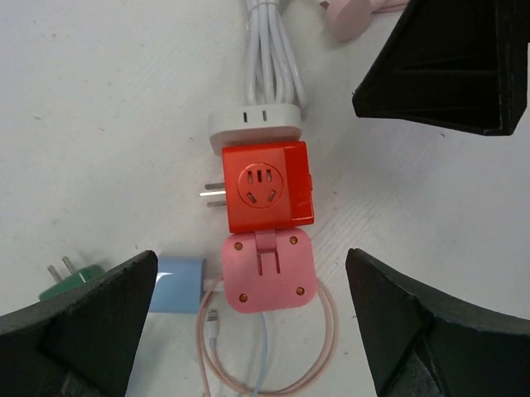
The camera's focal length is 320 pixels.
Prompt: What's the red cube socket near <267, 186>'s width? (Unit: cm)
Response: roughly 5.8 centimeters

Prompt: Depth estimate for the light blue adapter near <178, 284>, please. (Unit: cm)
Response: roughly 24.1 centimeters

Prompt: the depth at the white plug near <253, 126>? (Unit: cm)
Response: roughly 20.7 centimeters

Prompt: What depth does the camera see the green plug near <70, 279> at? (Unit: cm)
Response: roughly 23.8 centimeters

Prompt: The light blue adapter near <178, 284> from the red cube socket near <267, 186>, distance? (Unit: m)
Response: roughly 0.101 meters

